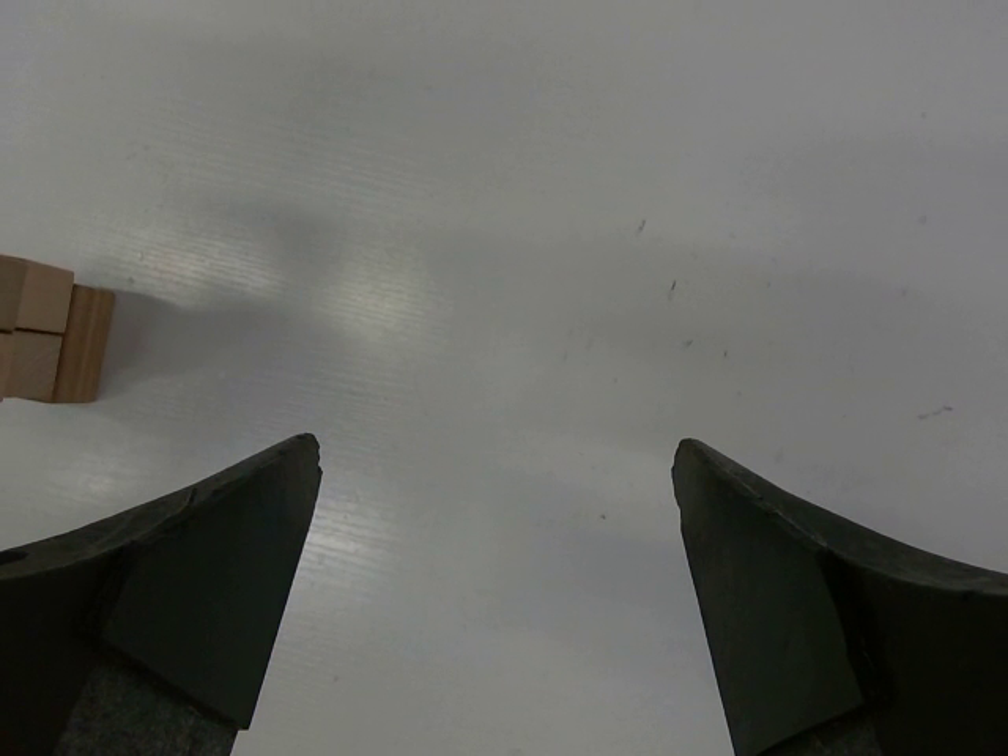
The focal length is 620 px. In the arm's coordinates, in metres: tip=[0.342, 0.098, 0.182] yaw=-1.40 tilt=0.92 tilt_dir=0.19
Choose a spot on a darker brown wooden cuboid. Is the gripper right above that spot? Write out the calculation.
Darker brown wooden cuboid: at (54, 318)
Spot straight below the gripper: (519, 425)
Error right in the image ≈ -0.216 m
Error up in the image ≈ 0.050 m
Image right, in the arm's axes = (cos(yaw), sin(yaw)) = (cos(-1.40), sin(-1.40)) = (0.170, -0.985)
Image up, in the arm's axes = (-sin(yaw), cos(yaw)) = (0.985, 0.170)
Move = error right × image right + error up × image up = -0.216 × (0.170, -0.985) + 0.050 × (0.985, 0.170) = (0.013, 0.221) m
New position = tip + move = (0.342, 0.098) + (0.013, 0.221) = (0.355, 0.319) m
Length of the move = √(0.013² + 0.221²) = 0.221 m
Lined up (within 0.02 m)? 0.221 ≥ 0.02, so no
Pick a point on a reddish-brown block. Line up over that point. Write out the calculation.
Reddish-brown block: at (37, 290)
Spot straight below the gripper: (519, 425)
Error right in the image ≈ -0.215 m
Error up in the image ≈ 0.061 m
Image right, in the arm's axes = (cos(yaw), sin(yaw)) = (cos(-1.40), sin(-1.40)) = (0.170, -0.985)
Image up, in the arm's axes = (-sin(yaw), cos(yaw)) = (0.985, 0.170)
Move = error right × image right + error up × image up = -0.215 × (0.170, -0.985) + 0.061 × (0.985, 0.170) = (0.024, 0.222) m
New position = tip + move = (0.342, 0.098) + (0.024, 0.222) = (0.366, 0.320) m
Length of the move = √(0.024² + 0.222²) = 0.223 m
Lined up before the move (within 0.02 m)? 0.223 ≥ 0.02, so no
